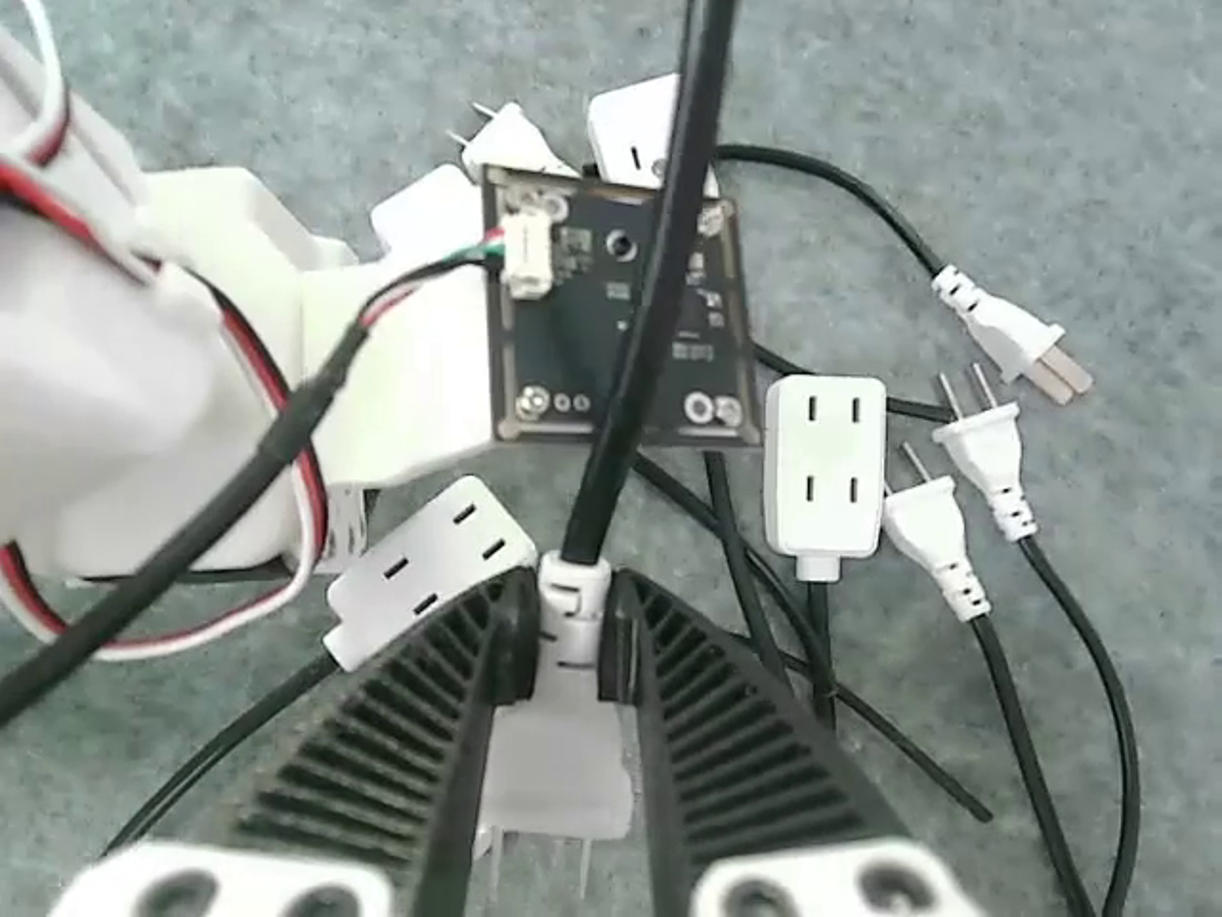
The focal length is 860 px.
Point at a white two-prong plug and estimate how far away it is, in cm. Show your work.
Pixel: (982, 440)
Endpoints: (962, 472), (1018, 431)
Apparent span = sqrt((1018 - 962)^2 + (472 - 431)^2) = 69 px
Real span ≈ 2.0 cm
Distance = focal length * real span / apparent span = 860 * 2.0 / 69 = 24.9 cm
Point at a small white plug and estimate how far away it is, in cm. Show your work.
Pixel: (923, 520)
Endpoints: (896, 544), (962, 524)
Apparent span = sqrt((962 - 896)^2 + (544 - 524)^2) = 69 px
Real span ≈ 1.8 cm
Distance = focal length * real span / apparent span = 860 * 1.8 / 69 = 22.4 cm
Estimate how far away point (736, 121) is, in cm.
28.1
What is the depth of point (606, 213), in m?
0.125
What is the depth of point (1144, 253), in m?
0.282
